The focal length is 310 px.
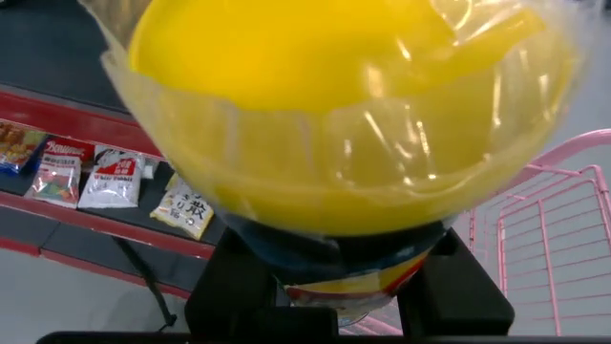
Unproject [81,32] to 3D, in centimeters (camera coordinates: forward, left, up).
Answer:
(41.7, 29.4, 18.8)

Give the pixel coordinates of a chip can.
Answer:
[333,124]

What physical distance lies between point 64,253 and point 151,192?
597mm

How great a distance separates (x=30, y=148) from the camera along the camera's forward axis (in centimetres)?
77.3

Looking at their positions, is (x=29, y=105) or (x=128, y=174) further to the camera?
(x=128, y=174)

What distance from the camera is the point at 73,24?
0.428 m

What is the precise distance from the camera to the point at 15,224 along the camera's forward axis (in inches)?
43.69

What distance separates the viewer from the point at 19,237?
3.574 feet

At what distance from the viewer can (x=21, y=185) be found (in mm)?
748

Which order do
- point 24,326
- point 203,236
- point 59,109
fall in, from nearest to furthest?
1. point 59,109
2. point 203,236
3. point 24,326

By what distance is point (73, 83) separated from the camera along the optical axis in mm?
360

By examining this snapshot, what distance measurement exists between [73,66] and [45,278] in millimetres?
1073

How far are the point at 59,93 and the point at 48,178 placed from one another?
0.524 meters

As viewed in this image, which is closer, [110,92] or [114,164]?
[110,92]

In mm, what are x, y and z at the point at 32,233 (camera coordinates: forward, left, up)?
(1096, 940, -211)

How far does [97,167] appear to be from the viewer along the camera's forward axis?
29.21 inches

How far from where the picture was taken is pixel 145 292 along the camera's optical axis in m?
1.086

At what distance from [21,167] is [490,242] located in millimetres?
1126
